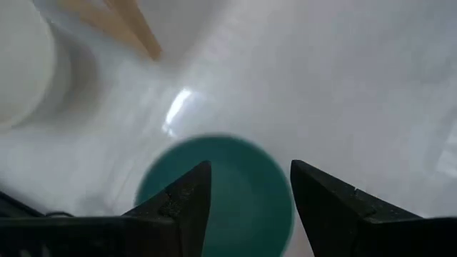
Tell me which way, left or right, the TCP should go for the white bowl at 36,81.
left
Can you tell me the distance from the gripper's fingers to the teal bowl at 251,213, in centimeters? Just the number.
18.0
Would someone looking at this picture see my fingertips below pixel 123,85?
yes
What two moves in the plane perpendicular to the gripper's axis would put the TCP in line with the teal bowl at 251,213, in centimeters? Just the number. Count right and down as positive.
1.4, 13.0
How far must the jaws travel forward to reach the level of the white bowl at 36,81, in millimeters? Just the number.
196
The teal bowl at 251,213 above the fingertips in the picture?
no
